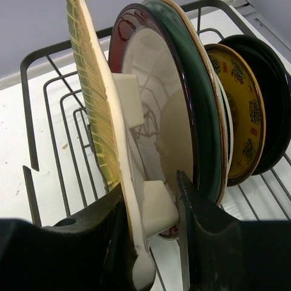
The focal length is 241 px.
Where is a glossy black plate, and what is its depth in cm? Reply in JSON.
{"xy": [278, 103], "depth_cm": 21.0}
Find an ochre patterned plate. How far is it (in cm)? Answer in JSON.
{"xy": [245, 118], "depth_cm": 22.3}
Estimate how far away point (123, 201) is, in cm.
9.9
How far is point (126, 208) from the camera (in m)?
0.096
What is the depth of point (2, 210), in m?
0.301
